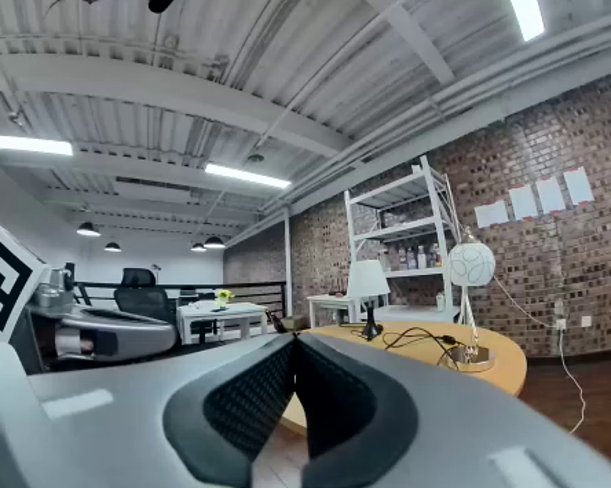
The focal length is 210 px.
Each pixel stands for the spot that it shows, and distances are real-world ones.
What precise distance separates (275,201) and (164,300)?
106.88 inches

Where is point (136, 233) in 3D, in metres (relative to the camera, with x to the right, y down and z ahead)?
(-4.083, -0.225, 4.173)

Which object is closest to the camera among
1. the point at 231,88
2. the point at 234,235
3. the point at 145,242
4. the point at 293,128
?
the point at 231,88

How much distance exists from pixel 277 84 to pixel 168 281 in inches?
187.47

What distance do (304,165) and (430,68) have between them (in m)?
2.213

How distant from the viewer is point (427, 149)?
1.971 m

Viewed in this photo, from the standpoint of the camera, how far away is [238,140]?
94.92 inches

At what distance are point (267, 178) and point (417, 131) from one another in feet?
6.216

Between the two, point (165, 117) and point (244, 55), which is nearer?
point (244, 55)

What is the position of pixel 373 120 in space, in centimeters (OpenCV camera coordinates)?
(83.3, -149.3, 219.8)

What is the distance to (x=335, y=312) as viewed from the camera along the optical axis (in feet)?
9.633

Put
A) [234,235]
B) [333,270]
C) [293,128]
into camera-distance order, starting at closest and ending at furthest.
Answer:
[293,128]
[333,270]
[234,235]

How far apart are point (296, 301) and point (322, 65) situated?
355.6cm

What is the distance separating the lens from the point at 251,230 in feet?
16.272

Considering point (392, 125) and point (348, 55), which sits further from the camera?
point (392, 125)

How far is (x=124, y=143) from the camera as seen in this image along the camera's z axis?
6.559 feet

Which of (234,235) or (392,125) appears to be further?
(234,235)

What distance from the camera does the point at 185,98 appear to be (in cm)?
132.4

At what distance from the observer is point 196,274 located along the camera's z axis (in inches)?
186.94

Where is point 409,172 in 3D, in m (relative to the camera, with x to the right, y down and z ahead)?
(1.207, -0.819, 2.169)

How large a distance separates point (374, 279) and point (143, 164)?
130.65 inches

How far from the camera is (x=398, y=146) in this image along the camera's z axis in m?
2.255

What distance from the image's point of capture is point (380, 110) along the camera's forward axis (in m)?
2.035
